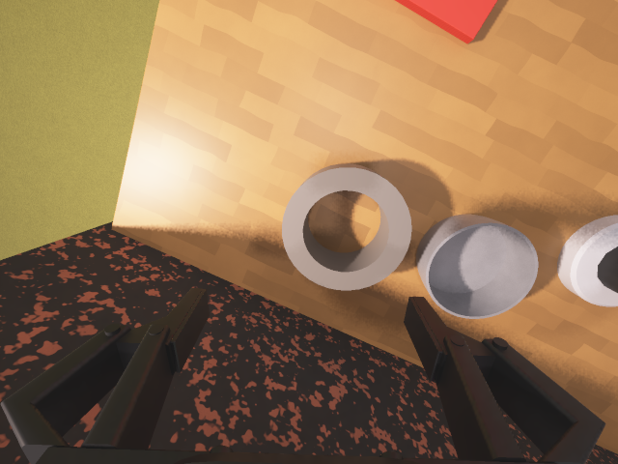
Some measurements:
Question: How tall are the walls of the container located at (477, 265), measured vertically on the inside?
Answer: 39 mm

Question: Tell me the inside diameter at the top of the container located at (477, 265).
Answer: 90 mm

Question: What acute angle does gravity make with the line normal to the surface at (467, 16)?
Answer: 0 degrees

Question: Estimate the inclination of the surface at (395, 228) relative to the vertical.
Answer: 90 degrees

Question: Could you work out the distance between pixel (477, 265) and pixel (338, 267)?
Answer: 150 mm

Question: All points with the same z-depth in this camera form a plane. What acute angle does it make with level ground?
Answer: 18 degrees

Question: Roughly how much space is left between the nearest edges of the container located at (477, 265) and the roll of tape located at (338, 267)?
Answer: 24 mm

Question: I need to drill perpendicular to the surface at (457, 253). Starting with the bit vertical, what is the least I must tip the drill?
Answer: 0 degrees

